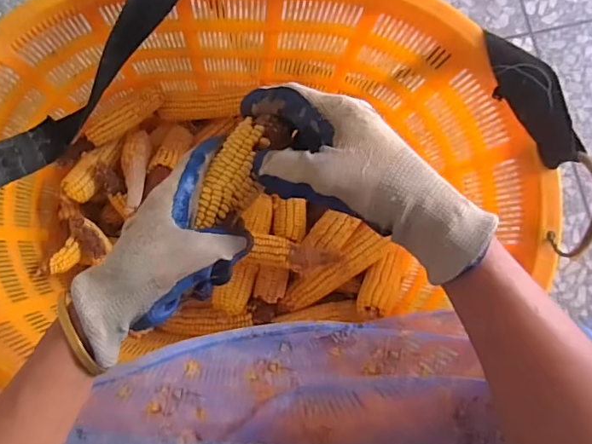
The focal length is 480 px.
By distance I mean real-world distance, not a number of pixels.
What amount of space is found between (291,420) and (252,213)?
0.908 ft

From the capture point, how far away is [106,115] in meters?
0.666

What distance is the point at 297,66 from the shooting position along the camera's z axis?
2.240ft

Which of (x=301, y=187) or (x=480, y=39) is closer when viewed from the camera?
(x=301, y=187)

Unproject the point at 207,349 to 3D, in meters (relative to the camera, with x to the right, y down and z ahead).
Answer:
(-0.090, 0.126, 0.479)

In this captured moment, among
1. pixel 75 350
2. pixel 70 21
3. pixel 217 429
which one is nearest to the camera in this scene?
pixel 75 350

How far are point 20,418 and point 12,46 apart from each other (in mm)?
417

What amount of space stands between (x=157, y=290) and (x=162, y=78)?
45.6 centimetres

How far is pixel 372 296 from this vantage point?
2.129ft

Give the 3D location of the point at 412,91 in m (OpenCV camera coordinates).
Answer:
(0.141, -0.166, 0.633)

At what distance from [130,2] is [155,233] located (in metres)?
0.308

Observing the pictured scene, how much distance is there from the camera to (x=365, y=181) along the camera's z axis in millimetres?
300

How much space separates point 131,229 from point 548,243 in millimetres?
397

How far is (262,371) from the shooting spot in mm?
487

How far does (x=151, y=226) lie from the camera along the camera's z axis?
30.0 cm

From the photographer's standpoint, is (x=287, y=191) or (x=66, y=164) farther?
(x=66, y=164)

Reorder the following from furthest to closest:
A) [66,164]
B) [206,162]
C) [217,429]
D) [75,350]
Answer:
[66,164]
[217,429]
[206,162]
[75,350]

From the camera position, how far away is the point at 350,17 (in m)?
0.557

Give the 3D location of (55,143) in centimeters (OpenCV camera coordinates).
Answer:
(-27.3, -8.9, 50.7)

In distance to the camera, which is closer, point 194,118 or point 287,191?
point 287,191

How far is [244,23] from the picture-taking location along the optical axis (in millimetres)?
566

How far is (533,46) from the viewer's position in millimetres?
877

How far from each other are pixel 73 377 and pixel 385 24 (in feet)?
1.605
